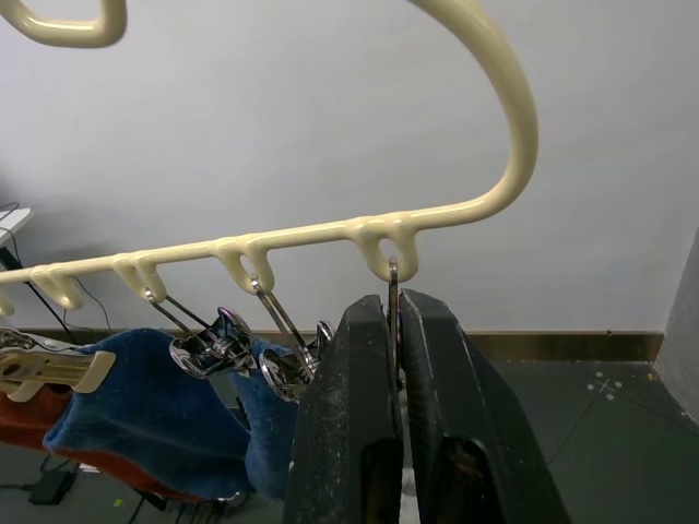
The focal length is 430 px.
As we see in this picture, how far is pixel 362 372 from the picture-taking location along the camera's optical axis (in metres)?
0.069

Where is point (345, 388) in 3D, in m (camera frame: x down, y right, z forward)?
(0.020, -0.001, 0.067)

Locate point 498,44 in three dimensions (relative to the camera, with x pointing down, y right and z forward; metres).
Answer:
(-0.038, 0.026, 0.073)

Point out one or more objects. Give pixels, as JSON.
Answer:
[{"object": "metal clip", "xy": [391, 286]}]

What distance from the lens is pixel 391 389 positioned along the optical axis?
0.066 m

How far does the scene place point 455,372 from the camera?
69 millimetres

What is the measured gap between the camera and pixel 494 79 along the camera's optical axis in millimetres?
83

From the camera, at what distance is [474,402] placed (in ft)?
0.211

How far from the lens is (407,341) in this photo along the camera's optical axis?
8.3 cm

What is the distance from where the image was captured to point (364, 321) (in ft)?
0.269

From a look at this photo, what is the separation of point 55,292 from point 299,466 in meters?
0.175

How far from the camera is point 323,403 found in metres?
0.067
